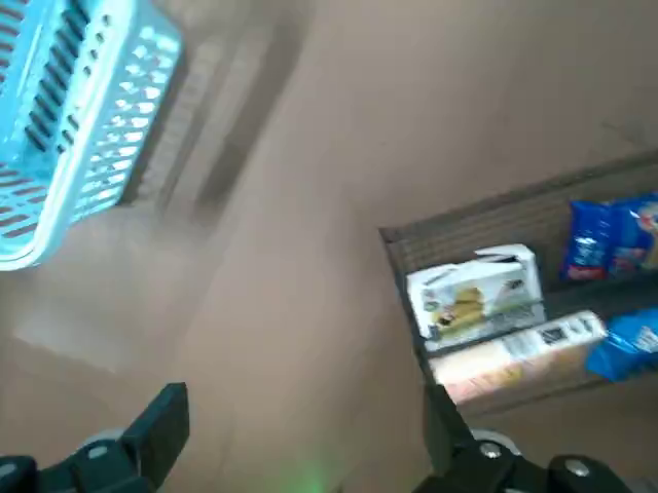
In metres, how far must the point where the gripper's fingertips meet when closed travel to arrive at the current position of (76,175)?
0.32

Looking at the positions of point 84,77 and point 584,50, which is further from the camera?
point 84,77

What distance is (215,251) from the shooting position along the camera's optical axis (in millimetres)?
549

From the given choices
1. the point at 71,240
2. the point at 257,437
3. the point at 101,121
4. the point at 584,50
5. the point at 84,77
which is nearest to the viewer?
the point at 101,121

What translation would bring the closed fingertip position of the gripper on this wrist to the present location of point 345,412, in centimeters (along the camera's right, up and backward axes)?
(3.2, -19.4, -44.6)

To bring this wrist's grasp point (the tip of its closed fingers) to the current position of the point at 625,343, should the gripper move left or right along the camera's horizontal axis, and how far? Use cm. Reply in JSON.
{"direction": "right", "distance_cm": 26.8}

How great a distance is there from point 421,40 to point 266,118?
0.21 metres

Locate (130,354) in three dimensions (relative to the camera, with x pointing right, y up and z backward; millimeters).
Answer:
(-302, -161, -596)

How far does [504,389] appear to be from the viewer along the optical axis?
15.80 inches

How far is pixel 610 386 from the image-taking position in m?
0.56

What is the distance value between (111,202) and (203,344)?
0.769ft

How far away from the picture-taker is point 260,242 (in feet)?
1.78

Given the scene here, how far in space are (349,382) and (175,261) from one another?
0.31 m

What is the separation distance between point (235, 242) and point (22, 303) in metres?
0.34

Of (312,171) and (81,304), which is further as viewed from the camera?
(81,304)

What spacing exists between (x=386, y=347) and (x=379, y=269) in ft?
0.39

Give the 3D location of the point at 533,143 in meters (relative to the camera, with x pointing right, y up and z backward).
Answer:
(0.252, 0.131, -0.493)

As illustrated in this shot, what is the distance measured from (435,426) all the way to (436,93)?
1.476 ft

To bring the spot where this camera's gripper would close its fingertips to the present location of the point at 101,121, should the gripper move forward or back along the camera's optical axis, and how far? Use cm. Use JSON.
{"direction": "forward", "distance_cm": 19.1}

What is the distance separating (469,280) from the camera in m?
0.48

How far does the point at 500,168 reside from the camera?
1.647 ft

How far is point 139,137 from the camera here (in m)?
0.49

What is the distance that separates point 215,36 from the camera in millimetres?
482

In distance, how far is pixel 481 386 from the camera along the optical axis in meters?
0.38

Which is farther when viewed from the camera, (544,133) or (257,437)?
(257,437)

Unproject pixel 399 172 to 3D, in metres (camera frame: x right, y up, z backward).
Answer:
(0.088, 0.098, -0.510)

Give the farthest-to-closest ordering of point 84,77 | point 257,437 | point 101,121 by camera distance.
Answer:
point 257,437 > point 84,77 > point 101,121
